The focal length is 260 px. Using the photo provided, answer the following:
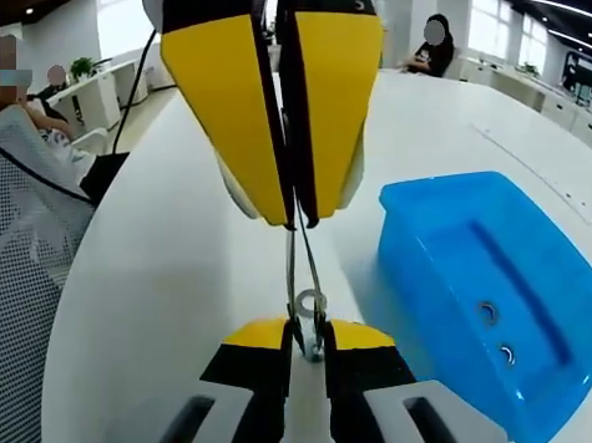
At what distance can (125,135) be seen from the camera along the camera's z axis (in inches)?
94.20

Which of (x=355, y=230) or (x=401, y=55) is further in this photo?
(x=401, y=55)

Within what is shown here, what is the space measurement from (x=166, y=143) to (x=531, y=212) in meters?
0.42

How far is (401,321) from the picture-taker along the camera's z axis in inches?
5.56

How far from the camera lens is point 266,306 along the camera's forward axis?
0.505ft

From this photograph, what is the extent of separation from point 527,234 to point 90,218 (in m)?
0.40

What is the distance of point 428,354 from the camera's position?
12.3cm

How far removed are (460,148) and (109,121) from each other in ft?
11.91

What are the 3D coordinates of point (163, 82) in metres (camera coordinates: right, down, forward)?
(-2.331, -2.337, 3.686)

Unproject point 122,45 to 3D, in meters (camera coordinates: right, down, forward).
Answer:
(-3.012, -2.874, 2.981)

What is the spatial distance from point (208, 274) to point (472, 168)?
0.31 metres

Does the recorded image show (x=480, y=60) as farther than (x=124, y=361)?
Yes

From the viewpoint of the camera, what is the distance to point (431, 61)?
1.71 meters

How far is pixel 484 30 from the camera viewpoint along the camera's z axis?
2.99m

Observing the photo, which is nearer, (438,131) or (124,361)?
(124,361)

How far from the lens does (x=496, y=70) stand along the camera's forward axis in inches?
75.30

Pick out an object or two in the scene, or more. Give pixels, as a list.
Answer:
- washer (309, 301)

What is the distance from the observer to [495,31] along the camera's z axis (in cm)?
297.8
